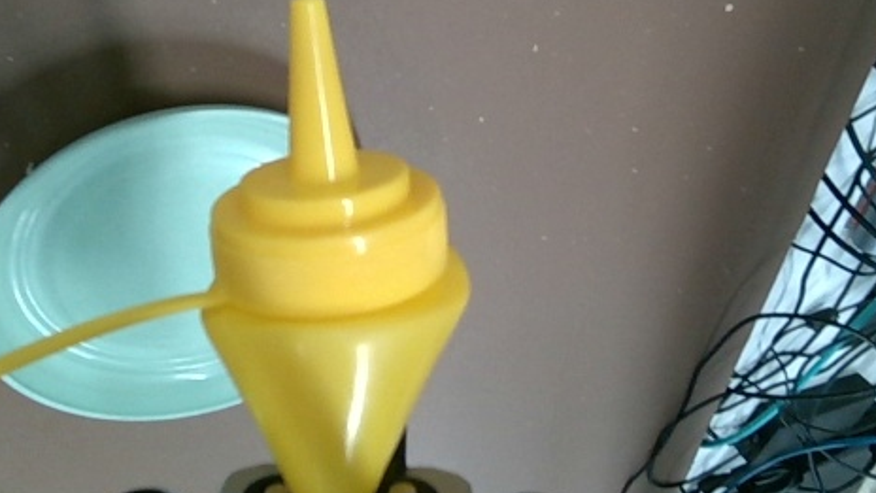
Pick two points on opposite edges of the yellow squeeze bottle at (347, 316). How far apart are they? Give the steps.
Actual span: about 3.7 cm
Edges: (216, 269), (438, 350)
Span in pixels = sqrt((438 - 216)^2 + (350 - 269)^2) = 236 px
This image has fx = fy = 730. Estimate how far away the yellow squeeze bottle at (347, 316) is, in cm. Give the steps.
Depth = focal length * actual span / span in pixels = 730 * 3.7 / 236 = 11.4 cm
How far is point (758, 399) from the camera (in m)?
0.81
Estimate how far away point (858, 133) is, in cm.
56.0
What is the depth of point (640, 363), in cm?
64.5
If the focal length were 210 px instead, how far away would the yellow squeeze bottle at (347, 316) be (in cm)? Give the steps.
Depth = focal length * actual span / span in pixels = 210 * 3.7 / 236 = 3.3 cm
